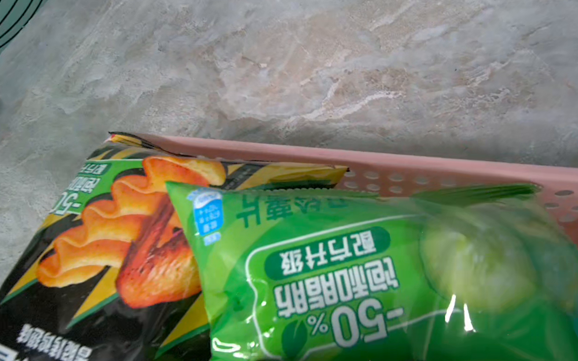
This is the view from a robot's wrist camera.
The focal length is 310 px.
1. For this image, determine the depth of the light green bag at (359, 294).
8.4 centimetres
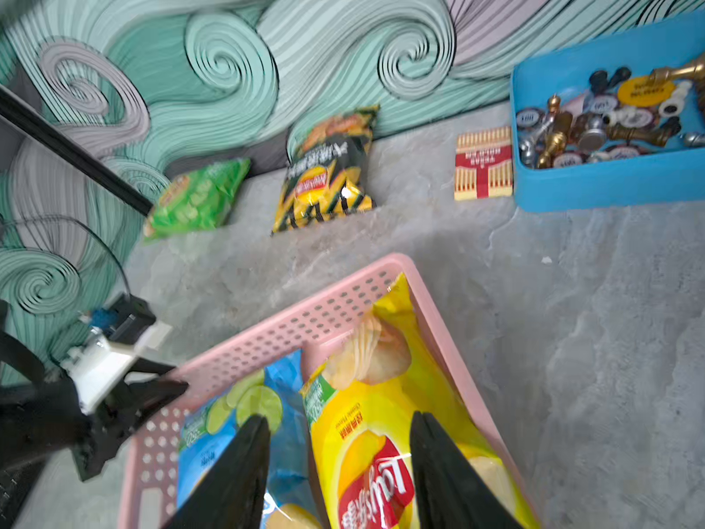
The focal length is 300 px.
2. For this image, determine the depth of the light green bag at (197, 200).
55.5 centimetres
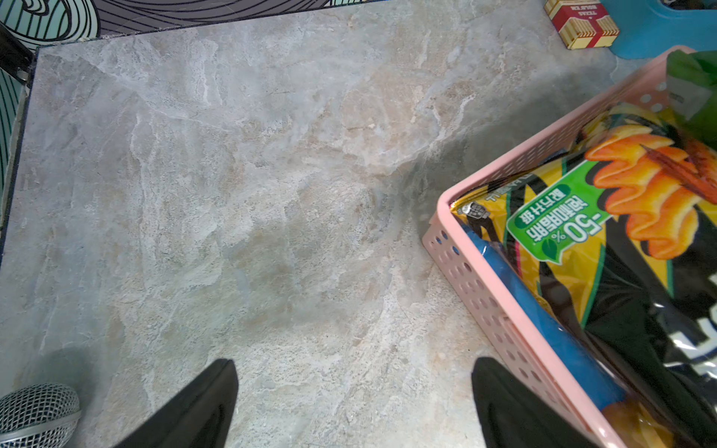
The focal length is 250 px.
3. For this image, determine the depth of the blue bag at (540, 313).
19.1 centimetres
